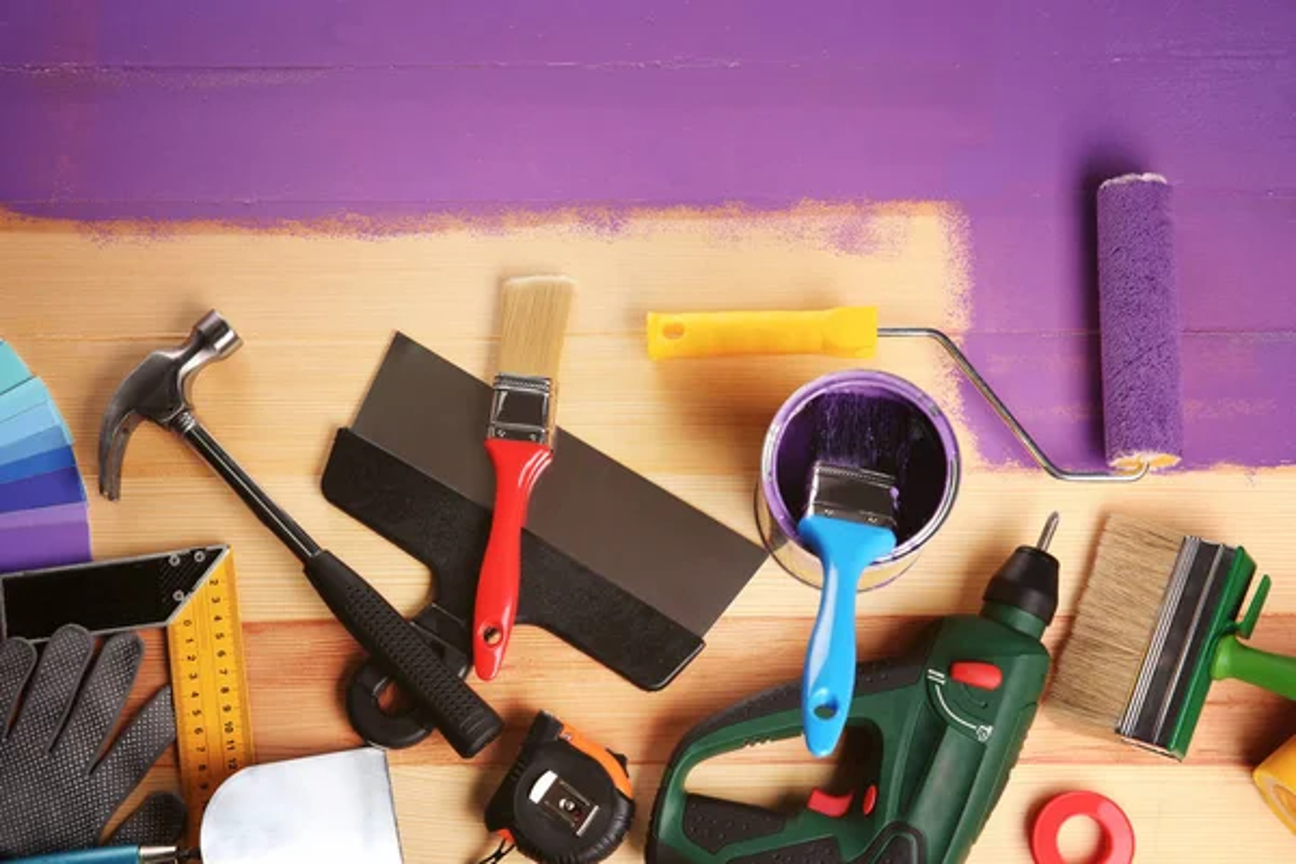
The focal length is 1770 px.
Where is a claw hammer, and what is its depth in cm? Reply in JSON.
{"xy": [320, 567], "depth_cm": 94.2}
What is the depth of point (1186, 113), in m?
1.011
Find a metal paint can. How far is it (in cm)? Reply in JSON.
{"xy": [800, 459], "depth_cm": 89.3}
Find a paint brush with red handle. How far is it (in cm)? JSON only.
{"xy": [517, 450], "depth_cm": 94.9}
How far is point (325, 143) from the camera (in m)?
1.007
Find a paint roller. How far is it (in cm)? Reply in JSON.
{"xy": [1119, 327], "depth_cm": 94.8}
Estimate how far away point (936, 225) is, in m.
0.998
